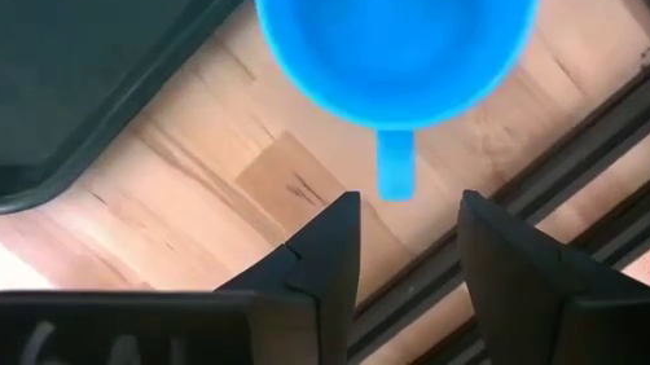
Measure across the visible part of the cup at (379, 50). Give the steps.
Real size: about 7.9 cm
Endpoints: (272, 50), (525, 50)
Size in pixels = 525 - 272 = 253 px
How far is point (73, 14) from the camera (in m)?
0.211
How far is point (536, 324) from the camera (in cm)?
6.6
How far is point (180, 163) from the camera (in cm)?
23.5
